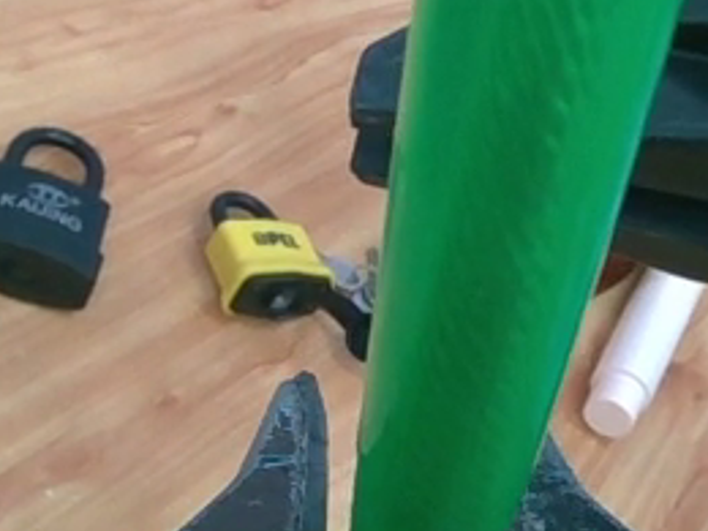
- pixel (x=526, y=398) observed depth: 0.077 m.
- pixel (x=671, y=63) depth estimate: 0.184 m.
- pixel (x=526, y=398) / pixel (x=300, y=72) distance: 0.579 m.
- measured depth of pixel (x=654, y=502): 0.556 m.
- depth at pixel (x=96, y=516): 0.426 m.
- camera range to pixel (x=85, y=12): 0.596 m.
